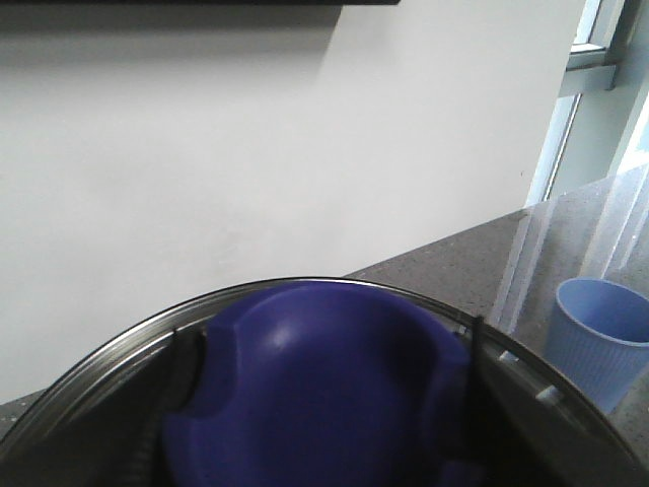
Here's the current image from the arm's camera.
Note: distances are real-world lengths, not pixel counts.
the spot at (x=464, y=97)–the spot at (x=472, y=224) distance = 0.205 m.
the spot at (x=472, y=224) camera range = 0.689 m.
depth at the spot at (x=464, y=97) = 0.547 m.
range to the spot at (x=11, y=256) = 0.332 m.
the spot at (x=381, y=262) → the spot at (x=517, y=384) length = 0.513 m.
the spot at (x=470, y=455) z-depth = 0.096 m.
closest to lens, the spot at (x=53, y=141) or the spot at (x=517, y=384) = The spot at (x=517, y=384).
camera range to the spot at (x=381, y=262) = 0.601 m.
